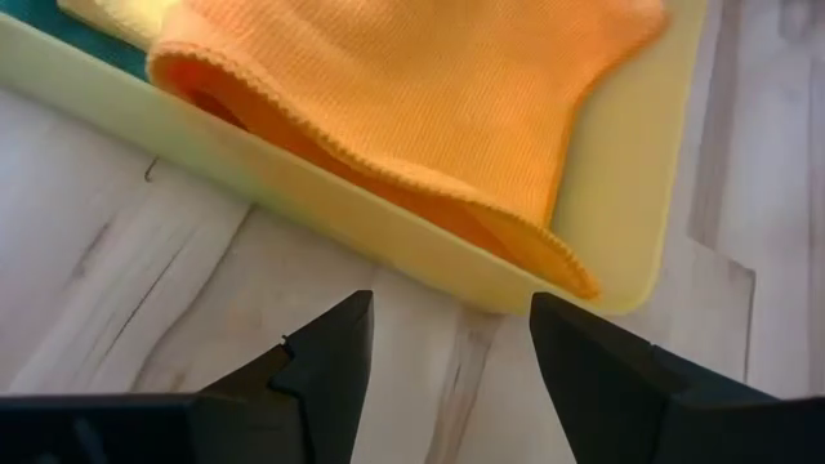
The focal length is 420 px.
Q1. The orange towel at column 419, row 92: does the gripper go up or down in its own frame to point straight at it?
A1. up

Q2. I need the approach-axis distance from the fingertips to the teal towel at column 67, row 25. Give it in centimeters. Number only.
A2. 8.2

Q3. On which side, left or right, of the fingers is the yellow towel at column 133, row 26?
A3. left

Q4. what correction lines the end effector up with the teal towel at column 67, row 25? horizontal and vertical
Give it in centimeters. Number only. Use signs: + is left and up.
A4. [14.6, 7.8]

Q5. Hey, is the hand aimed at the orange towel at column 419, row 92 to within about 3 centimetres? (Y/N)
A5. N

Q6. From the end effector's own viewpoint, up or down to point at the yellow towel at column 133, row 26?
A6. up

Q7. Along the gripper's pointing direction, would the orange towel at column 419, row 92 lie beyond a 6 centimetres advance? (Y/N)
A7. Y

